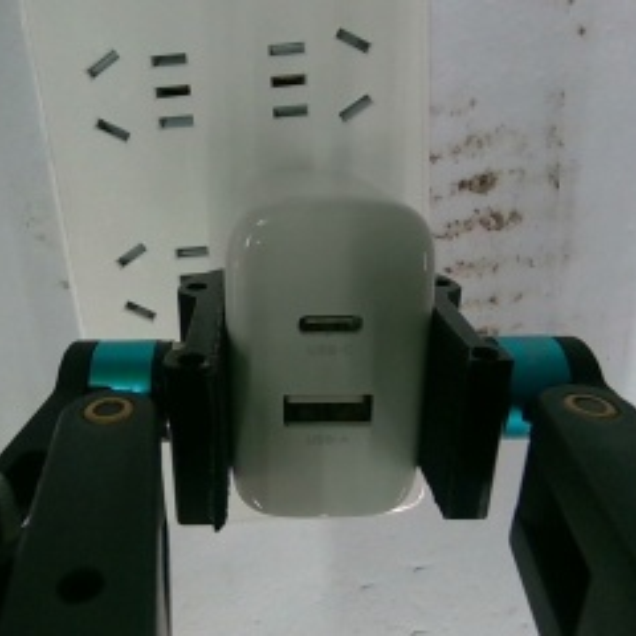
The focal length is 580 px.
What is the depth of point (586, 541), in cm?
6.1
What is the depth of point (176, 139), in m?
0.13
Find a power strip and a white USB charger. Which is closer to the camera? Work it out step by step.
Power strip: pixel (226, 147), depth ≈ 12.6 cm
White USB charger: pixel (329, 359), depth ≈ 9.5 cm
Comparison: 9.5 < 12.6
Answer: white USB charger
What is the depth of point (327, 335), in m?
0.09
